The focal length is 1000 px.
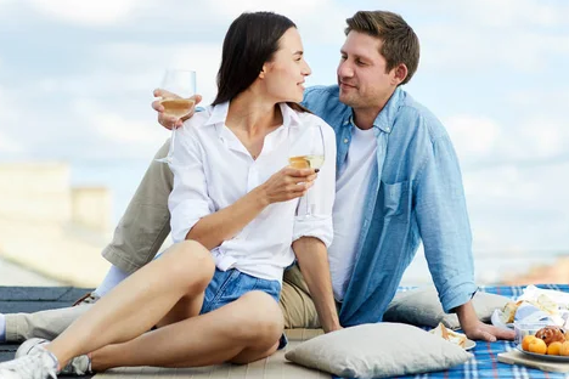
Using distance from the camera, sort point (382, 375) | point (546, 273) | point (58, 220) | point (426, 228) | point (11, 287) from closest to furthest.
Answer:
point (382, 375), point (426, 228), point (11, 287), point (546, 273), point (58, 220)

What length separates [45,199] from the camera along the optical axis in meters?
14.1

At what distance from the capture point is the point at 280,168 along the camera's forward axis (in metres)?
3.73

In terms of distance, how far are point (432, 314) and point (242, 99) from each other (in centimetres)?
137

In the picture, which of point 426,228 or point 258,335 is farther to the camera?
point 426,228

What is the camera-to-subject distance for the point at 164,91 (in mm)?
3478

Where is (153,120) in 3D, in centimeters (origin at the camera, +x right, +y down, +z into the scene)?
(-50, -26, 383)

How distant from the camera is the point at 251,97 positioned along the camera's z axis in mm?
3802

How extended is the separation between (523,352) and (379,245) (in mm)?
827

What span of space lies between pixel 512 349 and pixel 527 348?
178mm

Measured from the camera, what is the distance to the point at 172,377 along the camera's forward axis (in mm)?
3464

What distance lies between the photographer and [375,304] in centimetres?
425

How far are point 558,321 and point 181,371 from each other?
5.10ft

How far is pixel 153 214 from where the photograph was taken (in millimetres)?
4173

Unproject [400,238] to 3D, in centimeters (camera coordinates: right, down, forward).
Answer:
(49, 21, 421)

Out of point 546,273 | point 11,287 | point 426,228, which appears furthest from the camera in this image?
point 546,273

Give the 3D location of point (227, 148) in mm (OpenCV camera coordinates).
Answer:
(-209, -151, 3717)

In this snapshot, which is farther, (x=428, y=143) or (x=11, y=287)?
(x=11, y=287)

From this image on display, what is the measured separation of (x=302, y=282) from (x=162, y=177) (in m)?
0.72

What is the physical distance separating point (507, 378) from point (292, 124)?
4.04 feet

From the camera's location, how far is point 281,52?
3.70m

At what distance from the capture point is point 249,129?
379 centimetres
